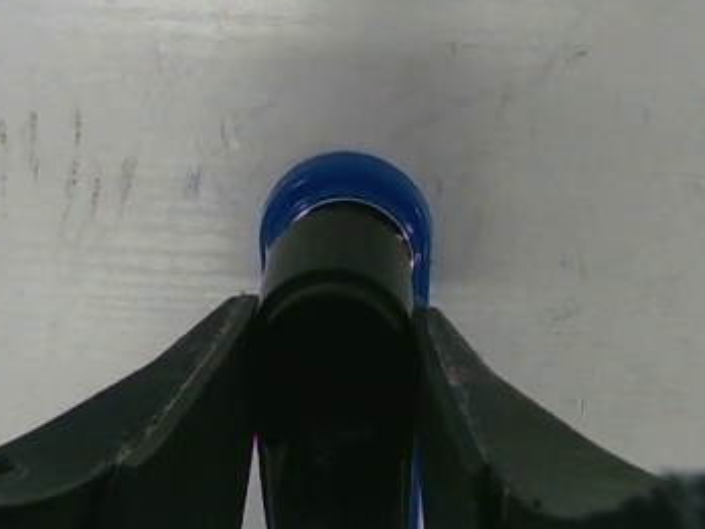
[INFO] closer one (the spot at pixel (246, 412), the spot at pixel (578, 333)): the spot at pixel (246, 412)
[INFO] camera-to-spot at pixel (582, 327) distance: 18.1 centimetres
[INFO] farther from camera (the spot at pixel (242, 392) vs the spot at pixel (392, 187)): the spot at pixel (392, 187)
